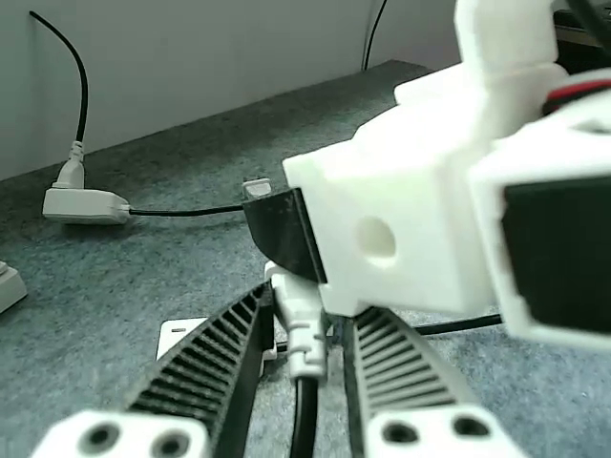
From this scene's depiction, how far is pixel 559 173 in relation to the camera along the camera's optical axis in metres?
0.065

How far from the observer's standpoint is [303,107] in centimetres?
55.8

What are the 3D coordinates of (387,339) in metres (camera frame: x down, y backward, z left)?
(0.024, -0.096, -0.018)

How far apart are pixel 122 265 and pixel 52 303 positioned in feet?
0.154

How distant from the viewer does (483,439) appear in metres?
0.070

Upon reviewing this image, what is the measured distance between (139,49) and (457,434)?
17.05 inches

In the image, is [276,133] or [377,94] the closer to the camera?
[276,133]

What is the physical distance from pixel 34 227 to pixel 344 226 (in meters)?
0.315

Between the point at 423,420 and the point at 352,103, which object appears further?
the point at 352,103

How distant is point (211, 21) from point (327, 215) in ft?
1.368

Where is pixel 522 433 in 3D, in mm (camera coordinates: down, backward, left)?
(94, -197, -99)

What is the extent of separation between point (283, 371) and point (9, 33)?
0.335m

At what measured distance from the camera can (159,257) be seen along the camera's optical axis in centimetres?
29.9

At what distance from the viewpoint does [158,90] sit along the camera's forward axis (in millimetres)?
437

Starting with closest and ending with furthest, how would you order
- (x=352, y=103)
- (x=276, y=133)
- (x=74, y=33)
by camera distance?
(x=74, y=33) < (x=276, y=133) < (x=352, y=103)

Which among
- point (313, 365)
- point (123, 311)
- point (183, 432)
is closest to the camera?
point (183, 432)

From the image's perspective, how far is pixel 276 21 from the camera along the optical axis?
498mm

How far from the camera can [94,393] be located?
210 millimetres

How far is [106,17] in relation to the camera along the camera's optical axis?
1.235ft

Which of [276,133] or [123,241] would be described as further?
[276,133]

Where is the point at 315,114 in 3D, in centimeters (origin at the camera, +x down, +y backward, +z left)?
(-14.4, -53.9, -1.1)

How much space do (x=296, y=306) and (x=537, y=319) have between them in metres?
0.058

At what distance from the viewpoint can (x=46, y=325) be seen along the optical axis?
9.71 inches
